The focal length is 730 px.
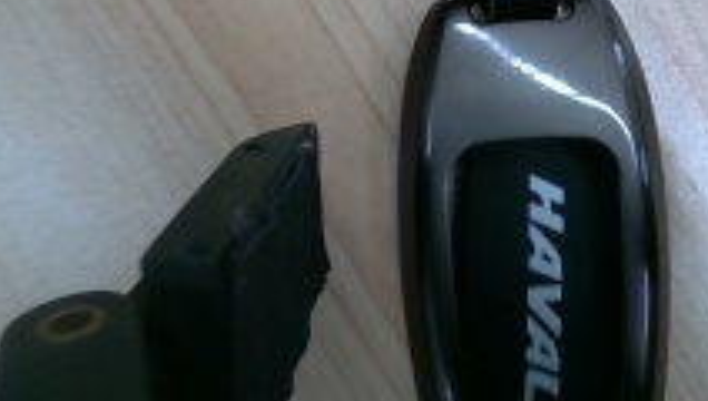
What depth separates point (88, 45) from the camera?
0.437 feet

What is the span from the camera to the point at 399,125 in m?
0.126

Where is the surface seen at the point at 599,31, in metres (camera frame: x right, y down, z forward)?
(0.037, -0.025, 0.103)

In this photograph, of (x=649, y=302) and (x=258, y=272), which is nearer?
(x=258, y=272)

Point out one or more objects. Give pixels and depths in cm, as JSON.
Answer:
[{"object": "key fob", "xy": [532, 285], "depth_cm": 10.7}]

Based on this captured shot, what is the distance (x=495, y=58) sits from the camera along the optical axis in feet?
0.347

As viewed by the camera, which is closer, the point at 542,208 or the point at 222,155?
the point at 542,208

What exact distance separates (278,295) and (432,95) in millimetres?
41

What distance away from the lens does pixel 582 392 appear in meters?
0.107

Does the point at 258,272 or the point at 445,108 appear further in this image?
the point at 445,108

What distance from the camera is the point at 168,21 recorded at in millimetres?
131

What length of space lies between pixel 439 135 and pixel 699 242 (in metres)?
0.052

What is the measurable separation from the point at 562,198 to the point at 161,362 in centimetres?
6.0

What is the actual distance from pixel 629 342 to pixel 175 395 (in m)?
0.065

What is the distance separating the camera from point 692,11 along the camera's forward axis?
0.117 metres

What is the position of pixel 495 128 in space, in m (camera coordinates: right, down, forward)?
(0.021, -0.011, 0.106)

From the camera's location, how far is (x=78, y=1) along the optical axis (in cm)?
13.3

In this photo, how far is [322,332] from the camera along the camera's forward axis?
0.430 ft
